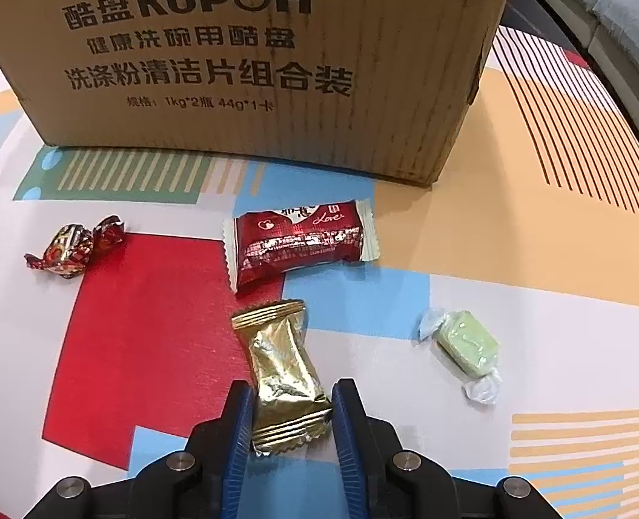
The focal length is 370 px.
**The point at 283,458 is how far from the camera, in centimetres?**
12 cm.

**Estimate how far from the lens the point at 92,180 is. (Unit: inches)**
7 in.

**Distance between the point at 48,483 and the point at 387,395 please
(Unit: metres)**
0.15 m.

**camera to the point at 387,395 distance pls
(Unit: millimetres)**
133 mm.

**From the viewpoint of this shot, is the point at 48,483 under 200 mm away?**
Yep.

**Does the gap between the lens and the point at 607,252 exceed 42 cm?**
Nope.

